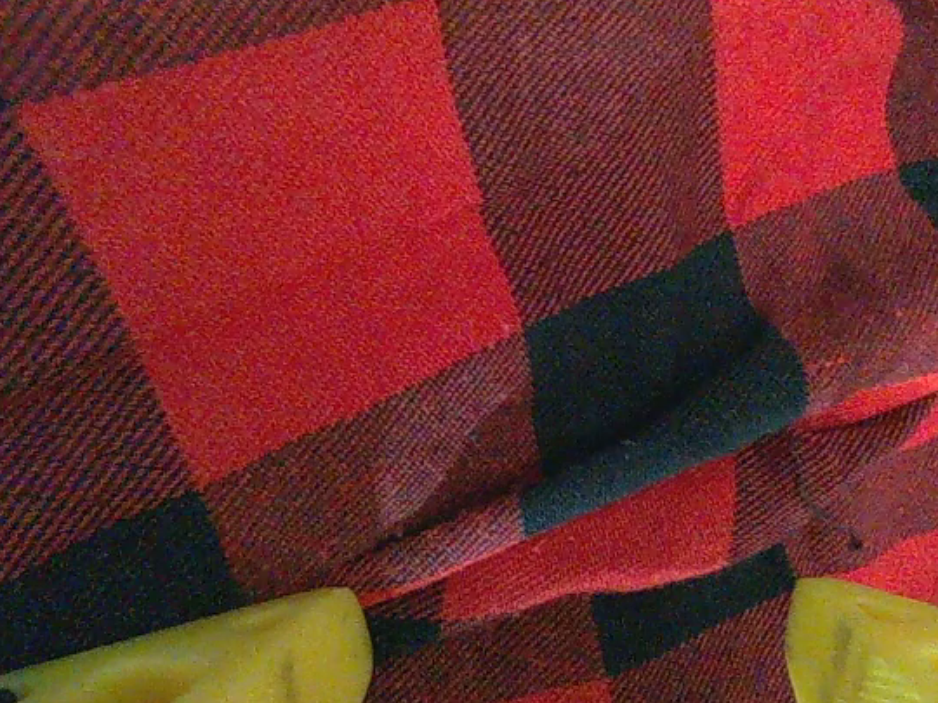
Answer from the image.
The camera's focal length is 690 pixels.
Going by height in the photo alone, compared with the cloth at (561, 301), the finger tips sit lower.
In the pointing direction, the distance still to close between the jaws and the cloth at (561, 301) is 1.6cm.
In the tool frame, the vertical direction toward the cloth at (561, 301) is up.
